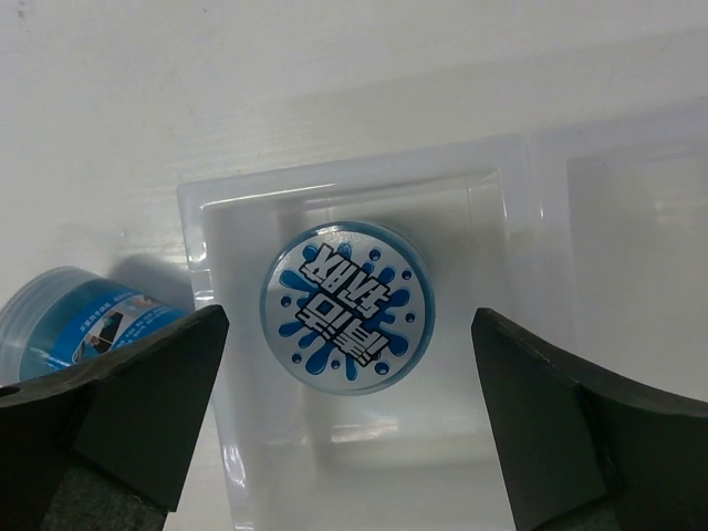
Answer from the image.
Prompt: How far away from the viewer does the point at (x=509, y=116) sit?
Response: 21.0 centimeters.

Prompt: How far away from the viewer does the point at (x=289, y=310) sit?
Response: 15.8 centimeters.

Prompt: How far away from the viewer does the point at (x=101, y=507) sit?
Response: 8.3 centimeters.

